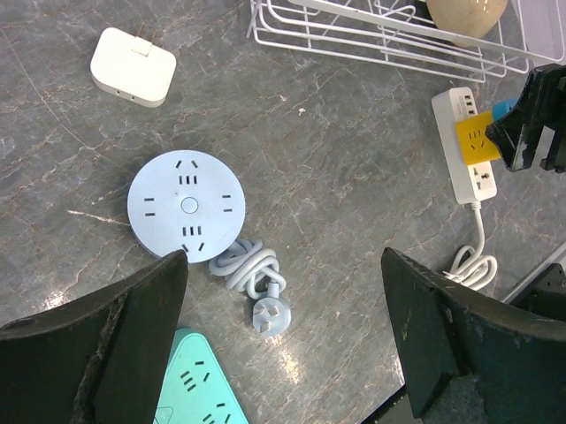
A shout from the camera bounces off each object. Which of the plug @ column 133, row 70 or the white power strip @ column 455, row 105 sends its echo back quicker?
the plug
Which side of the plug, right or left from the camera's view, can a gripper come in from sideways with no risk of bumping the white power strip?
left
If the white power strip were nudged slightly leftward in the image, would it get farther sideways from the plug?
no
Would a depth camera at this viewpoint give the plug a greater depth reading than the white power strip?
no
